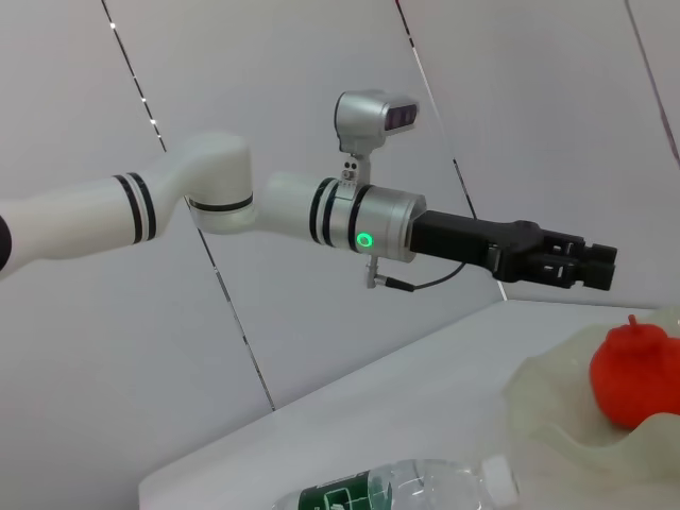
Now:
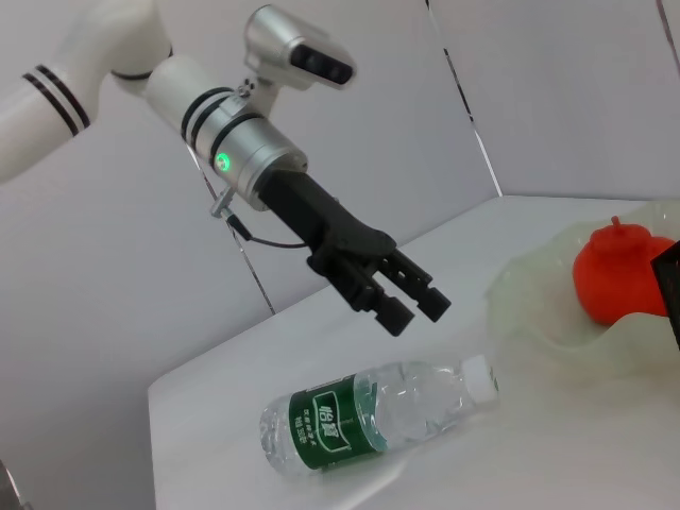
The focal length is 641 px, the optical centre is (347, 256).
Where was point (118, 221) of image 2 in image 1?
[125, 309]
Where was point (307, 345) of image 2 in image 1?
[311, 443]
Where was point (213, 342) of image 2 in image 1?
[210, 438]
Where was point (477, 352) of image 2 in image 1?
[492, 453]
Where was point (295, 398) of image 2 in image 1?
[305, 494]
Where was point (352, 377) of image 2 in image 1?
[365, 474]
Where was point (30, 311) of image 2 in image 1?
[27, 399]
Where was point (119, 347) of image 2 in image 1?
[114, 441]
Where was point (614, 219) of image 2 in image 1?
[631, 317]
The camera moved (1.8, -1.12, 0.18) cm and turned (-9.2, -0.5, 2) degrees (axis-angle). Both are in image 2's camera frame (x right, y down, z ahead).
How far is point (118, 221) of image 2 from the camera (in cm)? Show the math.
In image 1: (125, 309)
Lens distortion: small
Without the rotation = (125, 309) rotated by (9.2, 0.5, -2) degrees = (132, 213)
Shift in x = 132 - 118 = 14 px
Pixels from centre = 132 - 347 = -215 px
Depth = (focal length * move right - pixels from centre * move ahead) / shift = (641 * 1.8 - (-215) * 0.18) / 14 = (1153.8 - (-38.7)) / 14 = 1192.5 / 14 = 85.2 cm
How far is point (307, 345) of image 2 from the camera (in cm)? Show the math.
In image 1: (311, 443)
Lens distortion: small
Without the rotation = (311, 443) rotated by (9.2, 0.5, -2) degrees = (322, 336)
Shift in x = 322 - 307 = 15 px
Pixels from centre = 322 - 347 = -25 px
Depth = (focal length * move right - pixels from centre * move ahead) / shift = (641 * 1.8 - (-25) * 0.18) / 15 = (1153.8 - (-4.5)) / 15 = 1158.3 / 15 = 77.2 cm
